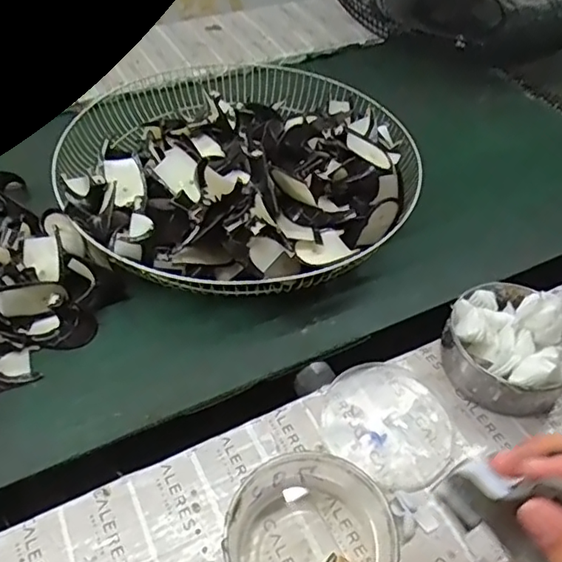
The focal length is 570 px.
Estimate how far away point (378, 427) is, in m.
0.507
